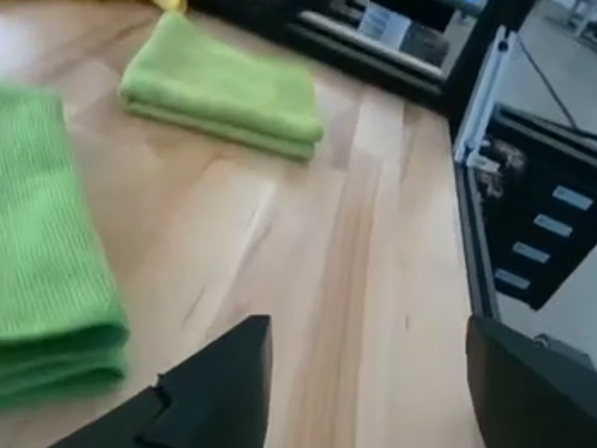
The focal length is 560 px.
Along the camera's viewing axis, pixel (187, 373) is 7.9 centimetres out.
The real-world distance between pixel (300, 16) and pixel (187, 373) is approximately 60.3 centimetres.
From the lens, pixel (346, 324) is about 28.6 centimetres away.
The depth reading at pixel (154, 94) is 37.5 centimetres.
